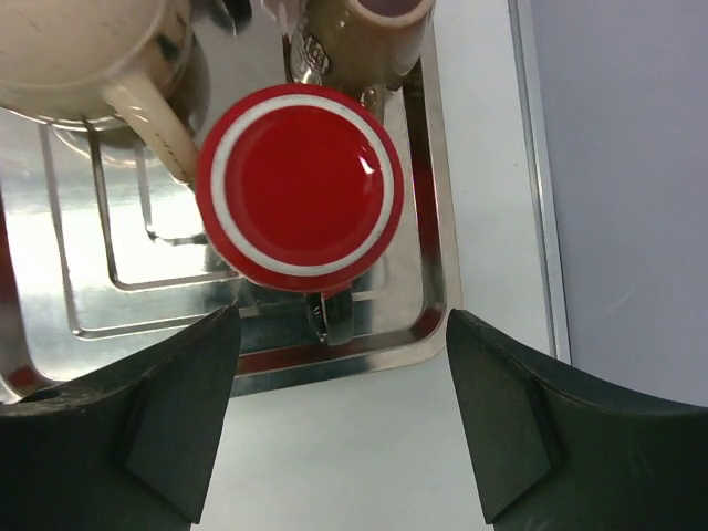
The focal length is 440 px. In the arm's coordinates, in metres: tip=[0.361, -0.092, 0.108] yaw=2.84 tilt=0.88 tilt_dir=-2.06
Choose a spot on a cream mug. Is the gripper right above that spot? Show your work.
Cream mug: pixel (77, 56)
Where the gripper would land: (324, 306)
Error right in the picture ≈ -0.093 m
Error up in the picture ≈ 0.094 m
Picture right, in the arm's axes = (cos(yaw), sin(yaw)) = (cos(2.84), sin(2.84)) = (-0.955, 0.297)
Picture up, in the arm's axes = (-sin(yaw), cos(yaw)) = (-0.297, -0.955)
Move = error right · picture right + error up · picture up = -0.093 · (-0.955, 0.297) + 0.094 · (-0.297, -0.955) = (0.061, -0.117) m
New position = tip + move = (0.361, -0.092) + (0.061, -0.117) = (0.422, -0.209) m
Distance to move = √(0.061² + (-0.117)²) = 0.132 m
Lined up (within 0.02 m)? 0.132 ≥ 0.02, so no
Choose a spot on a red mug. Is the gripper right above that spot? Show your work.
Red mug: pixel (299, 181)
Where the gripper would land: (324, 306)
Error right in the picture ≈ -0.012 m
Error up in the picture ≈ 0.050 m
Picture right, in the arm's axes = (cos(yaw), sin(yaw)) = (cos(2.84), sin(2.84)) = (-0.955, 0.297)
Picture up, in the arm's axes = (-sin(yaw), cos(yaw)) = (-0.297, -0.955)
Move = error right · picture right + error up · picture up = -0.012 · (-0.955, 0.297) + 0.050 · (-0.297, -0.955) = (-0.003, -0.051) m
New position = tip + move = (0.361, -0.092) + (-0.003, -0.051) = (0.358, -0.143) m
Distance to move = √((-0.003)² + (-0.051)²) = 0.051 m
Lined up (within 0.02 m)? 0.051 ≥ 0.02, so no
